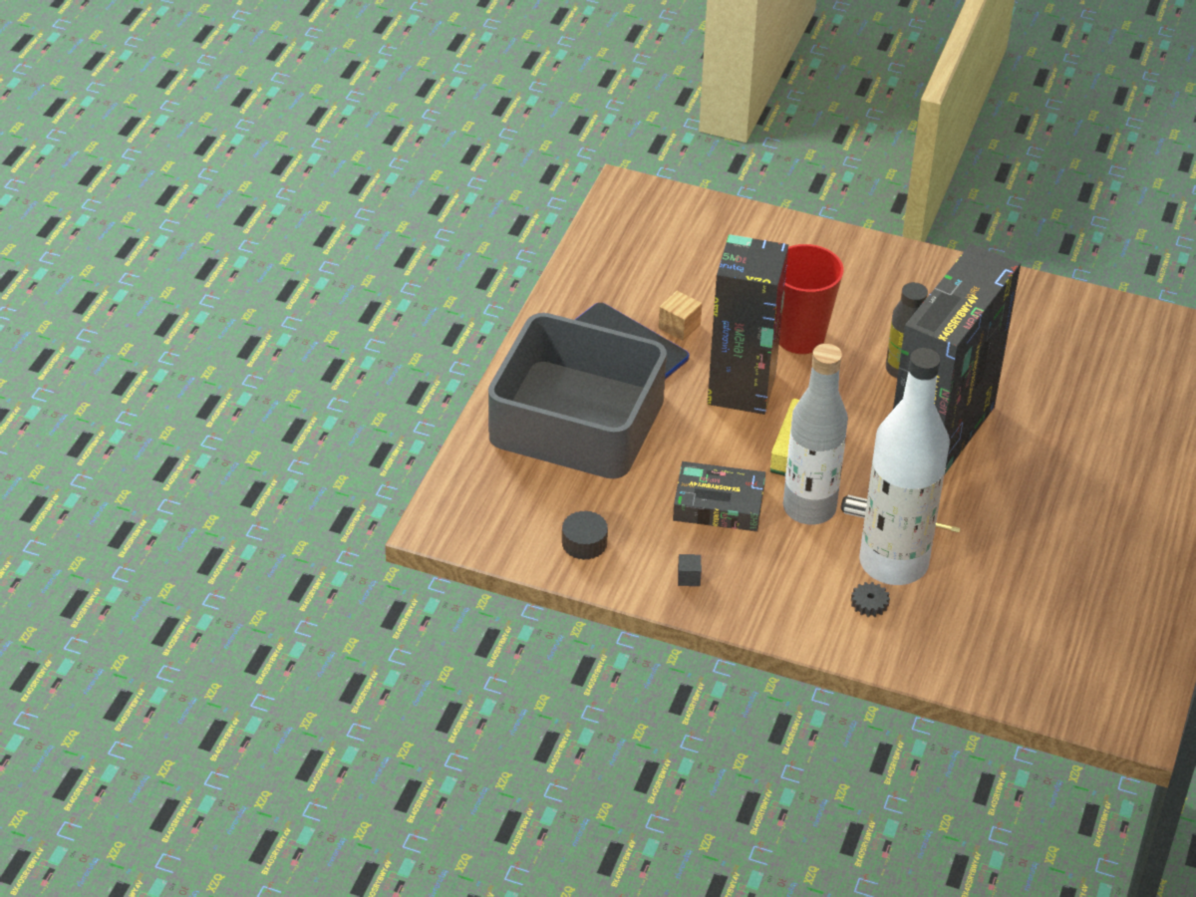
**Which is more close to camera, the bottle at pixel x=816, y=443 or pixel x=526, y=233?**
the bottle at pixel x=816, y=443

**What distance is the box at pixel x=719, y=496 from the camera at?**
2.84 m

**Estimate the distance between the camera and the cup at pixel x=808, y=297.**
2.97 m

